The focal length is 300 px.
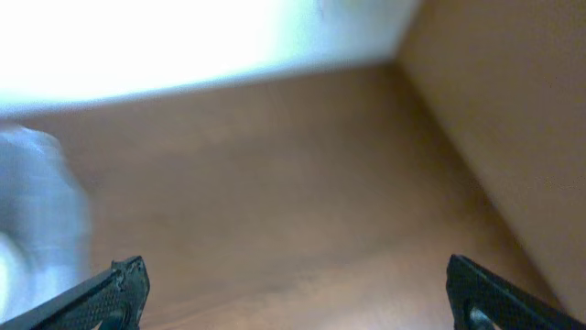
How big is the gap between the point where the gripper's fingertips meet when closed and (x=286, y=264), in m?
0.384

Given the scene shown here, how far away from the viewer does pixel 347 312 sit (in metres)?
0.435

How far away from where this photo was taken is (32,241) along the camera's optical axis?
42.6 centimetres

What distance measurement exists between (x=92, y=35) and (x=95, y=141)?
0.596 feet

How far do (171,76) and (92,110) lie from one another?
164 millimetres

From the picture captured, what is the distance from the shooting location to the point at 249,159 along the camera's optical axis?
1.803 feet

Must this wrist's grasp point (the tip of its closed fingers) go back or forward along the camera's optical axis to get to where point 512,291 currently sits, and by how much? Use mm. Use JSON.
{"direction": "back", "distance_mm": 28}

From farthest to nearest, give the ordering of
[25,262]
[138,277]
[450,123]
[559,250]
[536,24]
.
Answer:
1. [450,123]
2. [559,250]
3. [536,24]
4. [25,262]
5. [138,277]

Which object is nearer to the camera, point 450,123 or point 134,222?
point 134,222

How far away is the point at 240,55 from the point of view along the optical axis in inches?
22.19

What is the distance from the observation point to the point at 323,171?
0.557 meters

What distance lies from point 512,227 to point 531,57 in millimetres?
299

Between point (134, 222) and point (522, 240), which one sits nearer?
point (134, 222)

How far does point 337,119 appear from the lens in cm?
63.0

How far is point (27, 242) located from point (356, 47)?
2.225 feet

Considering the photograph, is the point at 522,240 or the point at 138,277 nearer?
the point at 138,277

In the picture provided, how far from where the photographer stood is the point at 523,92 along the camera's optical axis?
0.479 m

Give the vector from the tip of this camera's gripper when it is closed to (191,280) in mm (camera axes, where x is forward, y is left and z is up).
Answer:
(335, 143, -134)

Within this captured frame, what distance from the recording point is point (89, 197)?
473 mm

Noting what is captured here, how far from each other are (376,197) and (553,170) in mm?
272

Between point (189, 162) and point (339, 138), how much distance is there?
29.2cm

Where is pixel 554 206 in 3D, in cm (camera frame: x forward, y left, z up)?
(47.2, -42.4, -6.9)

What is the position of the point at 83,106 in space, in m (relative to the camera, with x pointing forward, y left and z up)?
(0.550, 0.386, 0.107)

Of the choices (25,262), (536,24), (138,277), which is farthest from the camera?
(536,24)

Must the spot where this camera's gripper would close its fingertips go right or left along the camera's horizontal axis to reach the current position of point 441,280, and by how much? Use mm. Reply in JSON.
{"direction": "right", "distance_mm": 246}

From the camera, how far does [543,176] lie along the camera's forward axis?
0.477m

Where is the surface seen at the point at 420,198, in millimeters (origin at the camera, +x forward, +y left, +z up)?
(556, -245, -65)
